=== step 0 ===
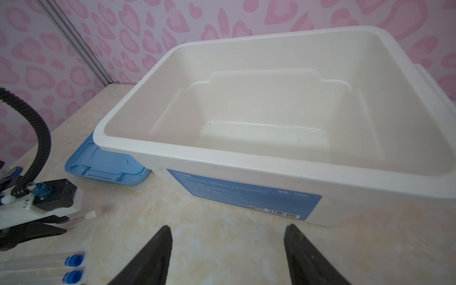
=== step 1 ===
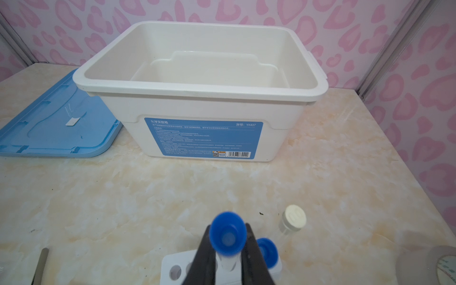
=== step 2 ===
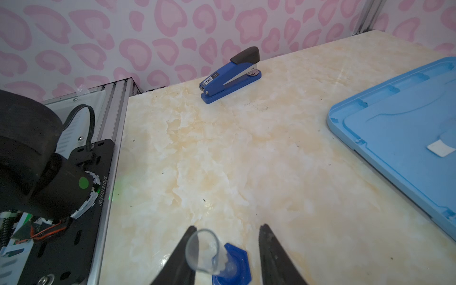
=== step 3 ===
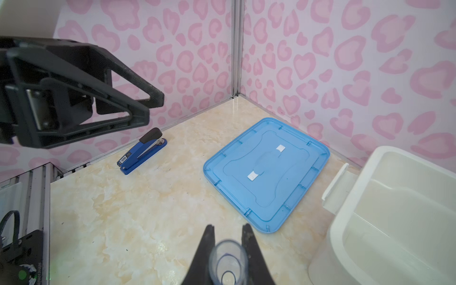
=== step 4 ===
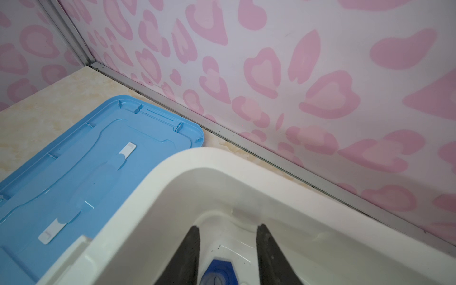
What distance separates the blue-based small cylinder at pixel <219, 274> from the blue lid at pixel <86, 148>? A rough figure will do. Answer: ~30 centimeters
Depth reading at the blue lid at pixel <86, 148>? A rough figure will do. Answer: ~29 centimeters
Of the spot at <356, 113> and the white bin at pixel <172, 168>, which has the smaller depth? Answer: the white bin at pixel <172, 168>
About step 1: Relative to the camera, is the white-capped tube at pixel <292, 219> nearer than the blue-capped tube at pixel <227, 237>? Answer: no
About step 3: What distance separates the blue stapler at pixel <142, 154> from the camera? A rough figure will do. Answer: ~48 centimeters
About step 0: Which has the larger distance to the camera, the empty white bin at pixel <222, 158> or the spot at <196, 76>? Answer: the spot at <196, 76>
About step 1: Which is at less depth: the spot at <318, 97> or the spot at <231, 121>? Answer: the spot at <318, 97>
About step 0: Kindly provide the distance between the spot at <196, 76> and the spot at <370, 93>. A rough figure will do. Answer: ~29 centimeters
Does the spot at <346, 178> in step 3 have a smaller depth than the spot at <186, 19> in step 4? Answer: no
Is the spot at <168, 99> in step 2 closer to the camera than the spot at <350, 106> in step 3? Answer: yes
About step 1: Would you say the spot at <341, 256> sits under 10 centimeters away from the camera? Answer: no
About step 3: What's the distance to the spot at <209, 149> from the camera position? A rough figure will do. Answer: ~52 centimeters
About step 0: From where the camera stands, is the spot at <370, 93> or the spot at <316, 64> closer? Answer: the spot at <370, 93>
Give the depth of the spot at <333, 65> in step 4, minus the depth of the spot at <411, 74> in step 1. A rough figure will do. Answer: -24 centimeters
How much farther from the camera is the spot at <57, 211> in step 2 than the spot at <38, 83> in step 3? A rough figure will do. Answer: 9 centimeters
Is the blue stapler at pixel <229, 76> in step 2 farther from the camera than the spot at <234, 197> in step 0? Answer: yes
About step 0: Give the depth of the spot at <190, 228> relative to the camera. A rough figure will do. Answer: ~27 centimeters
